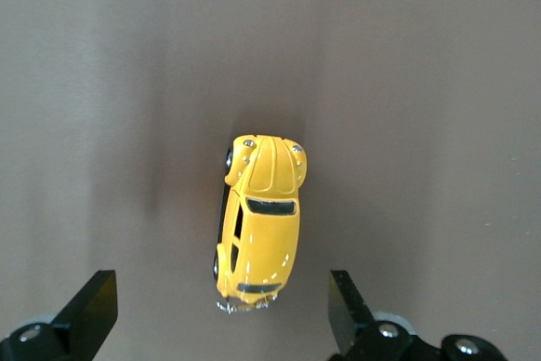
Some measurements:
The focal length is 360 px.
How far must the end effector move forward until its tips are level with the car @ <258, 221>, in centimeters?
Roughly 3.7 cm ahead of the tips.
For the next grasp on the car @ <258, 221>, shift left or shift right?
Should be right.
